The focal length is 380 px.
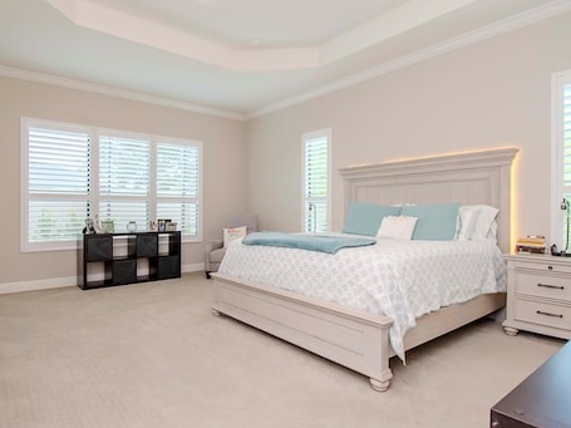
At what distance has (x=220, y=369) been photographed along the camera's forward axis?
252 cm

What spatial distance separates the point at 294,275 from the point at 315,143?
3135 millimetres

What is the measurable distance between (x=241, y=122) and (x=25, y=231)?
3.92 metres

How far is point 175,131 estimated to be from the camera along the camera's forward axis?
19.7 feet

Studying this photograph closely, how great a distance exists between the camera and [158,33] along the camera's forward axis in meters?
4.00

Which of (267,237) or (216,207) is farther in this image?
(216,207)

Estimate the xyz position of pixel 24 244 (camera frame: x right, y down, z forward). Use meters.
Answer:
(-3.34, 0.38, 4.58)

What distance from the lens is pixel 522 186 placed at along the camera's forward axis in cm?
366

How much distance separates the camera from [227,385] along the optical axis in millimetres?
2290

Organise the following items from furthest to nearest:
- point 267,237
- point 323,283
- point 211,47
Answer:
point 211,47, point 267,237, point 323,283

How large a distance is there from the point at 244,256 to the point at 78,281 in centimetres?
290

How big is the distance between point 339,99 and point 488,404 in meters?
4.10

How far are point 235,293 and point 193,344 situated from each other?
0.66m

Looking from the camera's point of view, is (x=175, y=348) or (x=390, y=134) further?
(x=390, y=134)

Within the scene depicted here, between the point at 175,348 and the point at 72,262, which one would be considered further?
the point at 72,262

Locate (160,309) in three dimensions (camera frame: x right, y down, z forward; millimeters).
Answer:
(-1345, 1016, 3932)

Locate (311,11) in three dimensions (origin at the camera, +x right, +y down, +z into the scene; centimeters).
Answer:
(25, -202, 379)

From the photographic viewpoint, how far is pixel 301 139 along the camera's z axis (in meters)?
5.83

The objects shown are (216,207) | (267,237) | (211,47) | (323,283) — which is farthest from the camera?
(216,207)

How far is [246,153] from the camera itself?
22.7ft

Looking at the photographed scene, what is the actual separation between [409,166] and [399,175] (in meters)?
0.18

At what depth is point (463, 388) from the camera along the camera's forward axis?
2.35 m

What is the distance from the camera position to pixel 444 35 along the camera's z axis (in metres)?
3.94
